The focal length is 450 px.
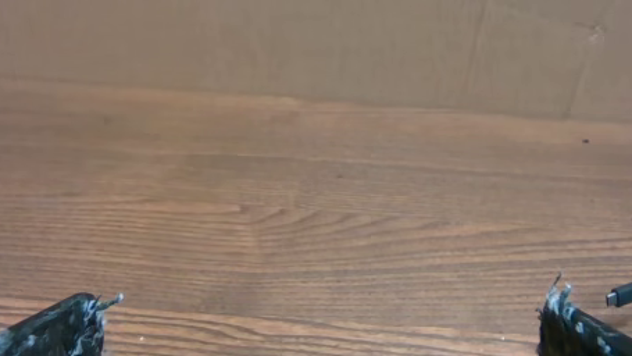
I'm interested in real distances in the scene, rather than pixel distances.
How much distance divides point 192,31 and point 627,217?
1.755 ft

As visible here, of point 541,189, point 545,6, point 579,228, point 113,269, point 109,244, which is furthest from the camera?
point 545,6

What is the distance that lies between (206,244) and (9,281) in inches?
5.40

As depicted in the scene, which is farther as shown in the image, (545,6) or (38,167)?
(545,6)

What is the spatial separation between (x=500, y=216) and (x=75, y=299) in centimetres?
38.6

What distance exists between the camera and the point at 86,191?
418 mm

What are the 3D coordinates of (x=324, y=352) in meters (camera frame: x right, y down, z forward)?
(0.005, 0.108, 0.284)

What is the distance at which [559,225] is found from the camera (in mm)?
401

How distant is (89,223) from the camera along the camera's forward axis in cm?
38.0

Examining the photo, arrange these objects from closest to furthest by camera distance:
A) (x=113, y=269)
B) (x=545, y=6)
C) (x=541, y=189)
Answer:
(x=113, y=269) < (x=541, y=189) < (x=545, y=6)

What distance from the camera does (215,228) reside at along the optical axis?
1.248 ft

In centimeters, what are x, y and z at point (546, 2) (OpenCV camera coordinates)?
(28.3, -21.6, 53.7)

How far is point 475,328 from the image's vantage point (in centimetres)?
30.3

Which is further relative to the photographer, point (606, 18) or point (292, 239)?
point (606, 18)

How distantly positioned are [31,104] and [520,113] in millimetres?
641

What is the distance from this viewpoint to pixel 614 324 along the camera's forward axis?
309 mm

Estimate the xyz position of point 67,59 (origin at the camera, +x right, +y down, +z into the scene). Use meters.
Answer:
(-0.340, -0.162, 0.616)

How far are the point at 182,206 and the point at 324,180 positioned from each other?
13.6cm

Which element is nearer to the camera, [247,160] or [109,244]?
[109,244]

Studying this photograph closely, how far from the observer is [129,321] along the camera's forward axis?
0.299 m

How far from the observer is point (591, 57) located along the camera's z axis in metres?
0.566

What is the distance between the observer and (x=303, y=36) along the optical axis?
22.79 inches

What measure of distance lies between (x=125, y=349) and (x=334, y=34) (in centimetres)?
43.5
